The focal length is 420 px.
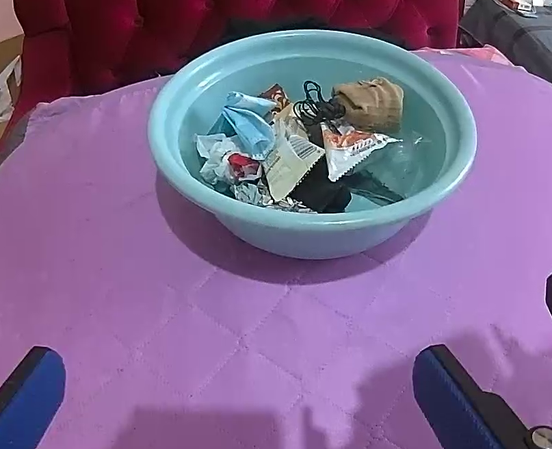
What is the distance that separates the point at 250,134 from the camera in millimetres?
335

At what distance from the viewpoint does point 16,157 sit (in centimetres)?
43.7

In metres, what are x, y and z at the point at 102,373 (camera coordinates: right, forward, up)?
(-0.129, 0.284, -0.113)

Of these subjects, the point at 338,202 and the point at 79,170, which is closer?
the point at 338,202

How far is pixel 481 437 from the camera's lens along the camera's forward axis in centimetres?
7.5

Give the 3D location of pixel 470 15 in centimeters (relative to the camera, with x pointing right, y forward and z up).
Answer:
(67.7, 119.3, 70.2)

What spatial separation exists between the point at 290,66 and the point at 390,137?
14.2cm

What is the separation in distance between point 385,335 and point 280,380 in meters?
0.085

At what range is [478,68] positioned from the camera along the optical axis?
51.9cm

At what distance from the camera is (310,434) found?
0.845 ft

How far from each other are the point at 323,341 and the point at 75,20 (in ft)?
3.387

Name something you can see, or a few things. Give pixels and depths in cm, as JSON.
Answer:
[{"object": "blue face mask", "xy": [246, 121], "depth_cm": 34.6}, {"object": "rolled tan sock", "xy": [370, 101], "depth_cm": 34.8}, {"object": "light blue basin", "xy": [448, 118], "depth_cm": 33.6}, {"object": "purple quilted cloth", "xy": [215, 371], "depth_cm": 28.8}]

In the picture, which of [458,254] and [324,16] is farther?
[324,16]

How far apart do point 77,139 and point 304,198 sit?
0.292m

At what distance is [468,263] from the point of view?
0.334 metres

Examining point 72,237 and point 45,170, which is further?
point 45,170

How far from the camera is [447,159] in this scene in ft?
1.017

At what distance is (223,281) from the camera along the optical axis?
0.336m
